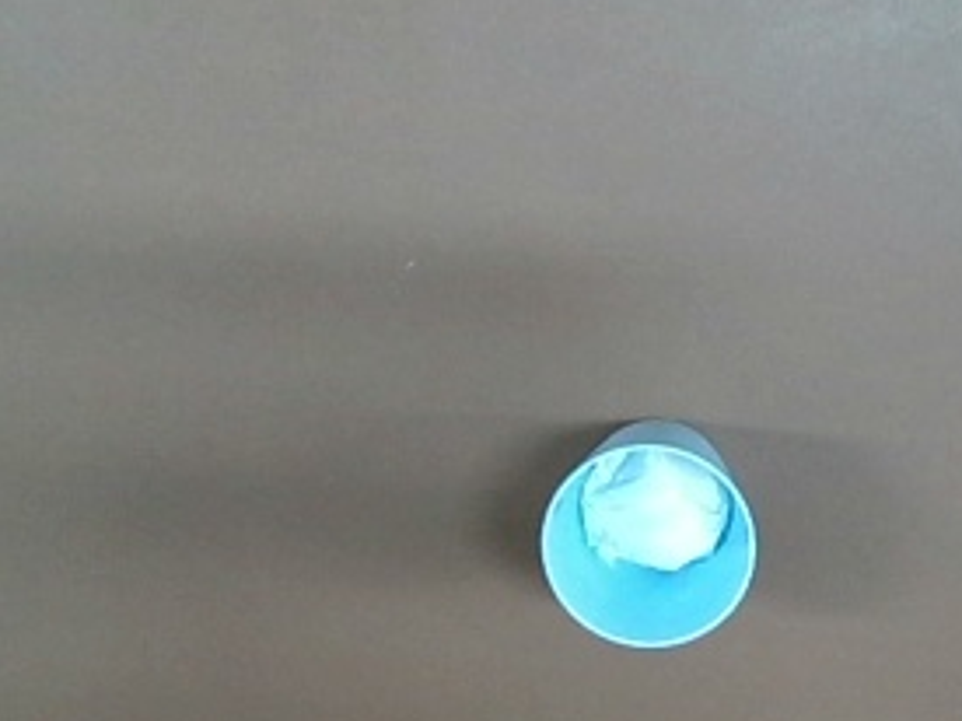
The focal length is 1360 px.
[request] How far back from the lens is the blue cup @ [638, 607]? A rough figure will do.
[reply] 0.52 meters
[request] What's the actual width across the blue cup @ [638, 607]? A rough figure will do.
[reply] 0.08 meters
